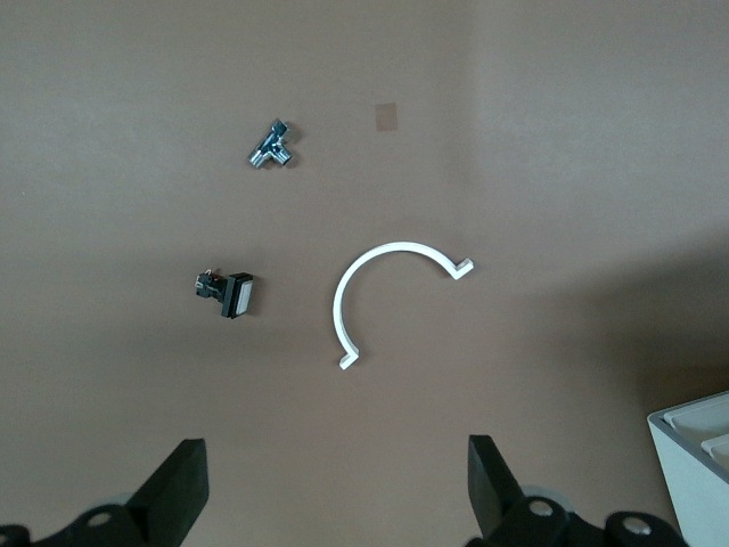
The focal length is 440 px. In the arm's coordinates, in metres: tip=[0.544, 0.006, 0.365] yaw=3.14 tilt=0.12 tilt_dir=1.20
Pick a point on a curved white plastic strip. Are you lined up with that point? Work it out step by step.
Curved white plastic strip: at (459, 270)
Spot straight below the gripper: (372, 269)
Gap right in the image ≈ 0.100 m
Gap up in the image ≈ 0.000 m
Image right, in the arm's axes = (cos(yaw), sin(yaw)) = (cos(3.14), sin(3.14)) = (-1.000, 0.002)
Image up, in the arm's axes = (-sin(yaw), cos(yaw)) = (-0.002, -1.000)
Move = gap right · image right + gap up · image up = 0.100 · (-1.000, 0.002) + 0.000 · (-0.002, -1.000) = (-0.100, 0.000) m
Target = tip + move = (0.544, 0.006) + (-0.100, 0.000) = (0.444, 0.006) m
Distance to move = √((-0.100)² + 0.000²) = 0.100 m
Lined up (within 0.02 m)? 0.100 ≥ 0.02, so no
